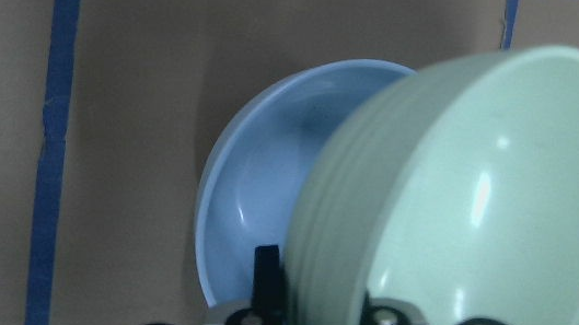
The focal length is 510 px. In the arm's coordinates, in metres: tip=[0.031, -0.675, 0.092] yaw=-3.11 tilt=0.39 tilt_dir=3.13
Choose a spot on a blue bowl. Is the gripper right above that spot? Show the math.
Blue bowl: at (262, 204)
Going straight down, the gripper lands at: (230, 205)
Error right in the image ~ 0.018 m
Error up in the image ~ -0.005 m
Image right, in the arm's axes = (cos(yaw), sin(yaw)) = (cos(-3.11), sin(-3.11)) = (-1.000, -0.032)
Image up, in the arm's axes = (-sin(yaw), cos(yaw)) = (0.032, -1.000)
Move = error right * image right + error up * image up = 0.018 * (-1.000, -0.032) + (-0.005) * (0.032, -1.000) = (-0.018, 0.004) m
Goal = tip + move = (0.031, -0.675) + (-0.018, 0.004) = (0.013, -0.671) m
Distance to move = sqrt((-0.018)**2 + 0.004**2) = 0.018 m
Lined up (within 0.02 m)? 0.018 < 0.02, so yes
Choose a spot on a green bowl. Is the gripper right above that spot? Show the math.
Green bowl: at (459, 204)
Going straight down, the gripper lands at: (230, 205)
Error right in the image ~ 0.088 m
Error up in the image ~ 0.002 m
Image right, in the arm's axes = (cos(yaw), sin(yaw)) = (cos(-3.11), sin(-3.11)) = (-1.000, -0.032)
Image up, in the arm's axes = (-sin(yaw), cos(yaw)) = (0.032, -1.000)
Move = error right * image right + error up * image up = 0.088 * (-1.000, -0.032) + 0.002 * (0.032, -1.000) = (-0.088, -0.005) m
Goal = tip + move = (0.031, -0.675) + (-0.088, -0.005) = (-0.057, -0.680) m
Distance to move = sqrt((-0.088)**2 + (-0.005)**2) = 0.088 m
Lined up (within 0.02 m)? 0.088 >= 0.02, so no
